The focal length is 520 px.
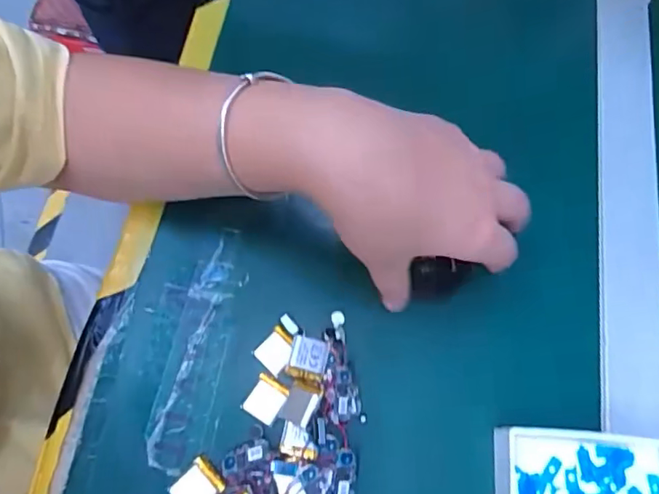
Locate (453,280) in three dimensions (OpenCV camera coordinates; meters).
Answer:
(0.078, 0.021, 0.326)

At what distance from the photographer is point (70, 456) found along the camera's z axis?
276 mm

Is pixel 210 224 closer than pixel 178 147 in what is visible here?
No

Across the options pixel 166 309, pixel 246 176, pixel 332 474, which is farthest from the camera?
pixel 166 309

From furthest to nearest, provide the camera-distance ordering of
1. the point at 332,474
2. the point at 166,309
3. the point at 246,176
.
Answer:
1. the point at 166,309
2. the point at 332,474
3. the point at 246,176

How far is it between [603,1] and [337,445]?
0.393m

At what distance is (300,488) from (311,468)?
13 millimetres

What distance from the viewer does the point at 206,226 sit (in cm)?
32.5

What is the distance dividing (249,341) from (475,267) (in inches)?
5.78

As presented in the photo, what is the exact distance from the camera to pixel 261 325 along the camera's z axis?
0.998ft

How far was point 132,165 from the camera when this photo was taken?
0.918 feet

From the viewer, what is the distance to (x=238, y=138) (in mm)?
245

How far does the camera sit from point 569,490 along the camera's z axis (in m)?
0.285

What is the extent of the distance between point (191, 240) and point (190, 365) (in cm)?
7.7

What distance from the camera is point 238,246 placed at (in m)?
0.324

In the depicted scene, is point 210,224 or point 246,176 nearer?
point 246,176

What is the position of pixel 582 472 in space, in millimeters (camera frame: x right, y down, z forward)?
(142, 126, 288)

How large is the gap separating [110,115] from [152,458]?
188 mm

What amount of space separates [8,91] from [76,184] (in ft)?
0.233

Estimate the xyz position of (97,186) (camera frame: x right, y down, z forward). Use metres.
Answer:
(-0.138, -0.036, 0.306)

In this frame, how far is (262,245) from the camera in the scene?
0.327 metres

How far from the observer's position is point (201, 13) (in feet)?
1.275
